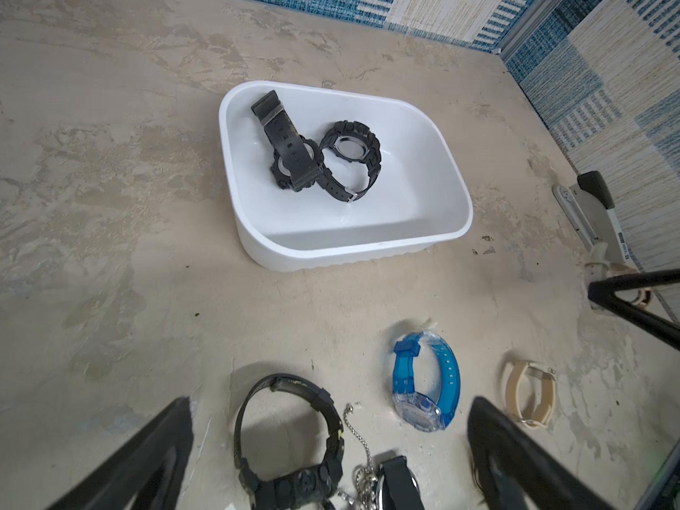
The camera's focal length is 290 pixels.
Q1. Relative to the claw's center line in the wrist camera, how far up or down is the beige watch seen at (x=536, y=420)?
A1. The beige watch seen at (x=536, y=420) is 18.7 centimetres down.

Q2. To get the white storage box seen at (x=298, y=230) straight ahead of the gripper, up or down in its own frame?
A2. To aim directly at the white storage box seen at (x=298, y=230), the end effector must shift, in its own frame, down.

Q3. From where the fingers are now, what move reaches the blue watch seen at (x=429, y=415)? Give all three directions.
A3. Estimate: 7.7 centimetres right, 12.4 centimetres down and 8.2 centimetres forward.

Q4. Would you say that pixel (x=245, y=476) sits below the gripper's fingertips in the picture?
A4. Yes.

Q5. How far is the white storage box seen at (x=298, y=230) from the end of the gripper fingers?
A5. 19.9 centimetres from the fingertips.

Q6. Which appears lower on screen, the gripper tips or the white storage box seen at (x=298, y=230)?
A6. The gripper tips are lower in the 2D image.

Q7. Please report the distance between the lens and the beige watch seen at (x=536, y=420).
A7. Its depth is about 28.7 centimetres.

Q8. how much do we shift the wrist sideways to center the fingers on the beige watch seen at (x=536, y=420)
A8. It comes to 20.7 centimetres right.

